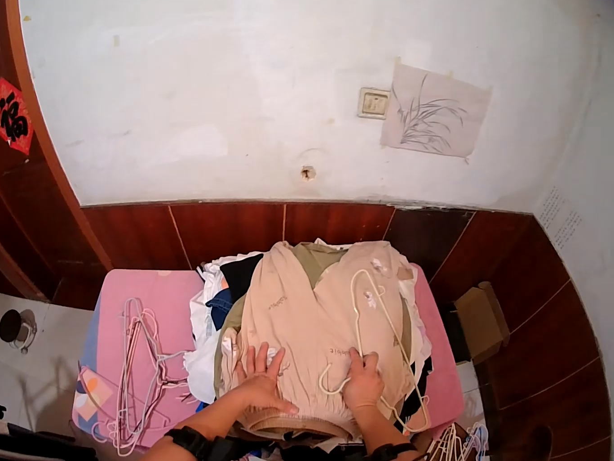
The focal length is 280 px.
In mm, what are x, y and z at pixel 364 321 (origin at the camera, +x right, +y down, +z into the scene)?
(138, 209, 608)

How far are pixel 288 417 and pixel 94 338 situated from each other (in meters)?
0.669

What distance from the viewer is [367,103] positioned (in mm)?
689

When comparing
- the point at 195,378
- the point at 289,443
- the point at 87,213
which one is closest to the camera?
the point at 289,443

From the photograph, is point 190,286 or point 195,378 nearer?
point 195,378

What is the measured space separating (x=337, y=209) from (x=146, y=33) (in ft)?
2.650

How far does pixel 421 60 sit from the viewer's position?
0.611m

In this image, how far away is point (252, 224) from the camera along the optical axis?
0.919 m

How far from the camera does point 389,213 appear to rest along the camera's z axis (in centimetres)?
99.9

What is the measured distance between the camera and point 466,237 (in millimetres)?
1125

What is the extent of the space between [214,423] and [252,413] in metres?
0.132

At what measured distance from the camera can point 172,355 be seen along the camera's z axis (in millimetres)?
657

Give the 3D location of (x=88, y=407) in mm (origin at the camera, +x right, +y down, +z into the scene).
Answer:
(-604, 509, 472)

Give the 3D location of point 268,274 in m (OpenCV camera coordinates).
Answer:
(-0.100, 0.114, 0.711)

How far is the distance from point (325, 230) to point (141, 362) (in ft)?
2.481

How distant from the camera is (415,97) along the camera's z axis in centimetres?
68.7

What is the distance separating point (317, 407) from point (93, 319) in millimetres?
758

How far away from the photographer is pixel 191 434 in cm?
29.0

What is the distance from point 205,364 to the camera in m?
0.555

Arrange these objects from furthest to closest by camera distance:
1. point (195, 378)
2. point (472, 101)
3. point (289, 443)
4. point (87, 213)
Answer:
point (87, 213), point (472, 101), point (195, 378), point (289, 443)

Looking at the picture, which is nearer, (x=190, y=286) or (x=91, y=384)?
(x=91, y=384)

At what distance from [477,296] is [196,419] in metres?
1.586

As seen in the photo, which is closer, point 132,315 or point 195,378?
point 195,378
